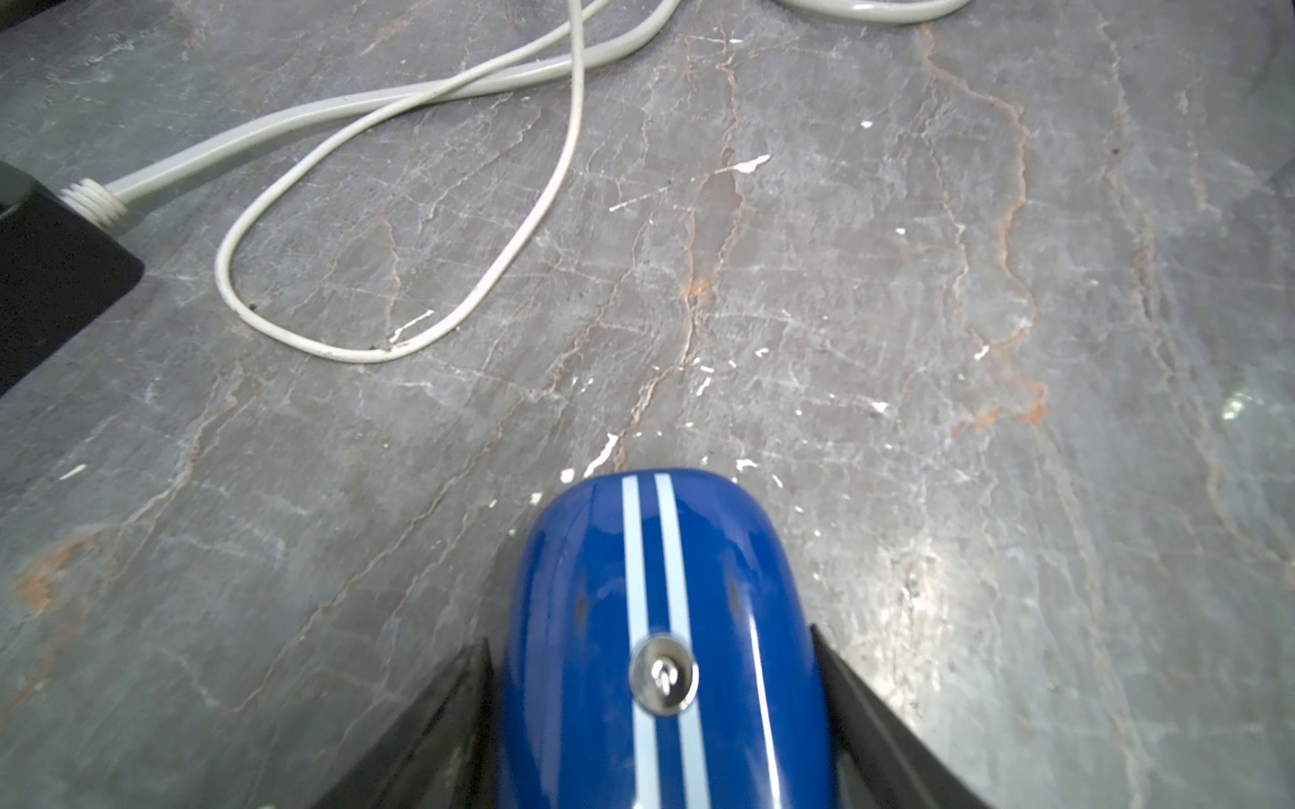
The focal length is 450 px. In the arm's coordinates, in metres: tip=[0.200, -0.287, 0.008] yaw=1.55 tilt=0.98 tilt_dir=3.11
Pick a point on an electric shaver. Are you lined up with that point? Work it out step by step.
Electric shaver: at (658, 596)
Going straight down, the gripper lands at: (644, 664)
Offset right in the image ≈ 0.002 m
Offset up in the image ≈ 0.008 m
Image right, in the arm's axes = (cos(yaw), sin(yaw)) = (cos(1.55), sin(1.55)) = (0.021, 1.000)
Image up, in the arm's axes = (-sin(yaw), cos(yaw)) = (-1.000, 0.021)
Move = offset right × image right + offset up × image up = 0.002 × (0.021, 1.000) + 0.008 × (-1.000, 0.021) = (-0.008, 0.002) m
Goal = tip + move = (0.200, -0.287) + (-0.008, 0.002) = (0.192, -0.285) m
Distance to move = √((-0.008)² + 0.002²) = 0.008 m
Lined up (within 0.02 m)? 0.008 < 0.02, so yes
